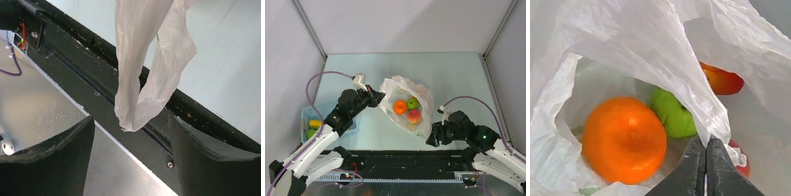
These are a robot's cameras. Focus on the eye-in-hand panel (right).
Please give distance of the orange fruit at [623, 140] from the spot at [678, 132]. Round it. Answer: 6 cm.
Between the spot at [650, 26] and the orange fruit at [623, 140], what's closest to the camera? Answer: The spot at [650, 26].
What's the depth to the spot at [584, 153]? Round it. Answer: 35 cm.
